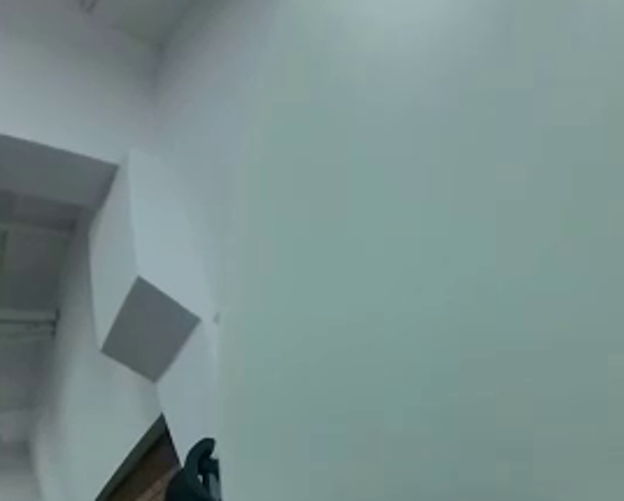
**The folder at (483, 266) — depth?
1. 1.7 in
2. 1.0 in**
1.

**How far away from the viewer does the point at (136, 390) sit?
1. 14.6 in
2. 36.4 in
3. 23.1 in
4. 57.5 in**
4.

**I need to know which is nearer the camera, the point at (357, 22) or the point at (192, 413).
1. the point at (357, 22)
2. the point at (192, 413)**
1.

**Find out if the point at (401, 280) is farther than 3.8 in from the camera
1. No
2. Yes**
1.

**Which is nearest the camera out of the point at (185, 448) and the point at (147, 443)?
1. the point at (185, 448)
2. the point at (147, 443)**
1.

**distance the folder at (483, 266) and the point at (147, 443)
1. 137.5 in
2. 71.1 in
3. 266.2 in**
2.

